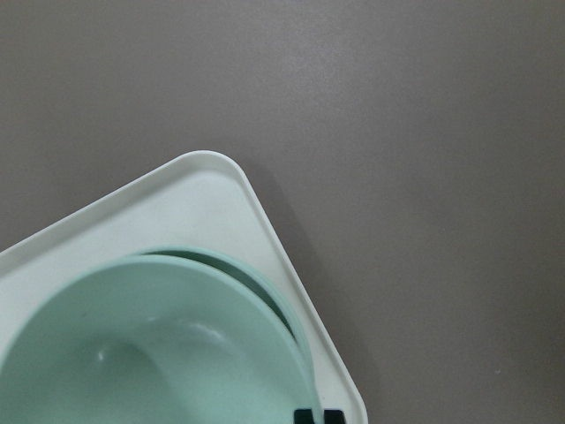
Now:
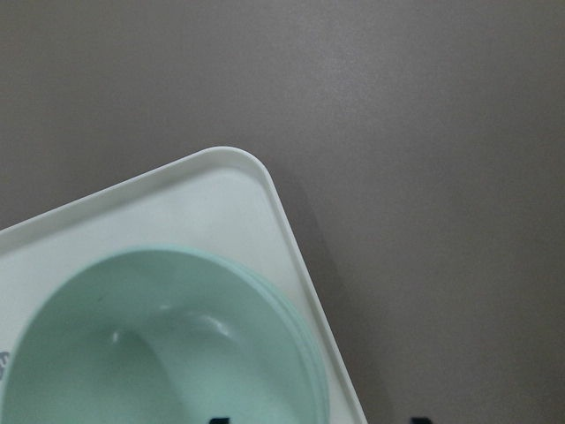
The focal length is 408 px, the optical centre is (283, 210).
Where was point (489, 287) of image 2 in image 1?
[455, 252]
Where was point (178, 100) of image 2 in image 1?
[151, 111]
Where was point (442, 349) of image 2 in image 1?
[418, 313]
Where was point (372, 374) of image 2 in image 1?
[358, 344]
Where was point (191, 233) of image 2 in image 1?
[177, 235]
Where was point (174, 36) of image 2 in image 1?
[140, 51]
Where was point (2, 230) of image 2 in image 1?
[0, 253]
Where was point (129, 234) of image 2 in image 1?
[120, 242]
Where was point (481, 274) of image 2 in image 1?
[447, 241]
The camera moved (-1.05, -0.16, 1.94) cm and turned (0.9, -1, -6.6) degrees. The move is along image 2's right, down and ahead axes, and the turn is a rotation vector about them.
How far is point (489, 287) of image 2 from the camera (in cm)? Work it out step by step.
In image 1: (455, 252)
Lens distortion: small
Without the rotation = (455, 252) rotated by (-0.9, 1, 6.6) degrees = (457, 279)
Disparity in x = 457 − 489 = -32 px
Pixels from centre = 457 − 283 = 174 px
Depth = (focal length × move right − pixels from centre × move ahead) ÷ disparity = (408 × (-1.05) − 174 × 1.94) ÷ (-32) = (-428.4 − 337.56) ÷ (-32) = -765.96 ÷ (-32) = 23.9 cm
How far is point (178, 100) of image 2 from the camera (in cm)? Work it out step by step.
In image 1: (151, 111)
Lens distortion: small
Without the rotation = (151, 111) rotated by (-0.9, 1, 6.6) degrees = (171, 104)
Disparity in x = 171 − 178 = -7 px, too small to triangulate
Depth by eye ≈ 28.8 cm
